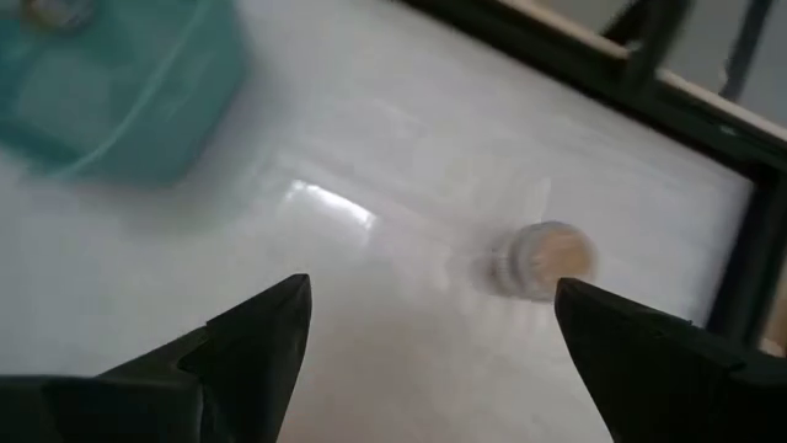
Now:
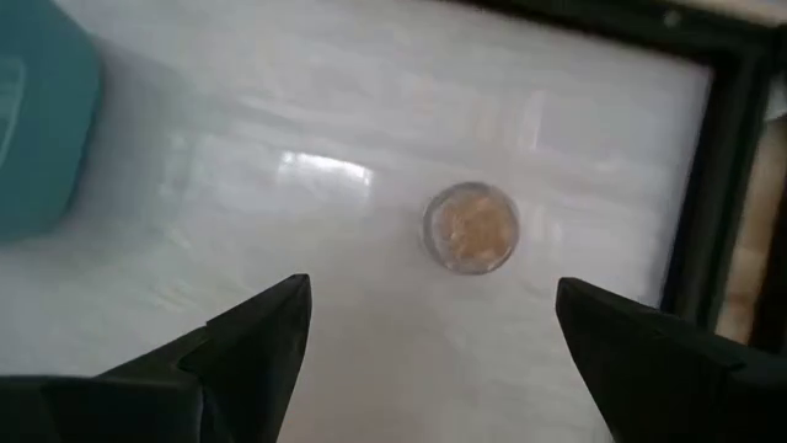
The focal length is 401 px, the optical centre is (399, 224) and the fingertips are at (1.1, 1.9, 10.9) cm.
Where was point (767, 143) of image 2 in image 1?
out of view
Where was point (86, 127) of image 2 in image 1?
[219, 108]
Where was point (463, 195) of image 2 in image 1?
[555, 228]
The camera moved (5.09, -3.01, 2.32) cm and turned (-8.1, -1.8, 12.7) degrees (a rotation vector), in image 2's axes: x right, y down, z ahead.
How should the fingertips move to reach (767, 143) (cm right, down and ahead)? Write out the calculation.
In image 1: out of view, so can't triangulate
Depth ~ 21.7 cm
Right of the camera ~ 20.2 cm
Down from the camera ~ -4.4 cm
From the fingertips = (right, down, depth) - fingertips = (20.2, -4.4, 21.7) - (1.1, 1.9, 10.9) = (19.1, -6.3, 10.8) cm
Would the fingertips close on that exact spot? no
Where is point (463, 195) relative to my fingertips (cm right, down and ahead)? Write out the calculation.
In image 1: (555, 228)
Lens distortion: small
Without the rotation = (555, 228) rotated by (8.1, 1.8, -12.7) degrees = (563, 134)
Parallax in x = 563 - 463 = 100 px
Pixels from centre = 563 - 399 = 164 px
Depth = (focal length * move right - pixels from centre * move ahead) / parallax = (401 * 5.09 - 164 * 2.32) / 100 = (2041.09 - 380.48) / 100 = 1660.61 / 100 = 16.6 cm
Right of the camera = (x - centre x) * depth / focal length = (463 - 399) * 16.6 / 401 = 2.6 cm
Down from the camera = (y - centre y) * depth / focal length = (195 - 224) * 16.6 / 401 = -1.2 cm
From the fingertips = (right, down, depth) - fingertips = (2.6, -1.2, 16.6) - (1.1, 1.9, 10.9) = (1.5, -3.1, 5.7) cm
Would the fingertips close on that exact spot? no
